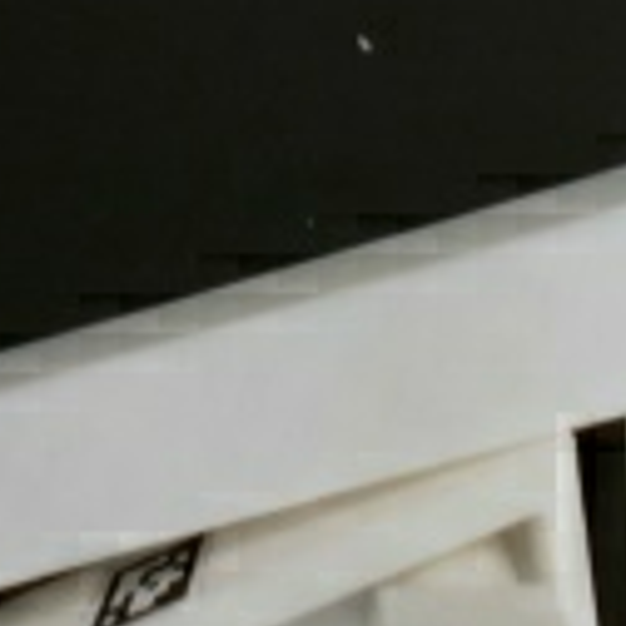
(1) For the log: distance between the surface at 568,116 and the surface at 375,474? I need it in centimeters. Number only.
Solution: 5.9
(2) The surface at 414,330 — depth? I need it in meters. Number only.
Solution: 0.134
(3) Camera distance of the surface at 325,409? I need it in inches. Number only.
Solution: 5.3
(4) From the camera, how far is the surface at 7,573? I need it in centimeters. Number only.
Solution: 14.2
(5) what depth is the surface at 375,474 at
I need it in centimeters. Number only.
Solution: 13.6
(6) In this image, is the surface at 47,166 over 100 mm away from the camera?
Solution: yes
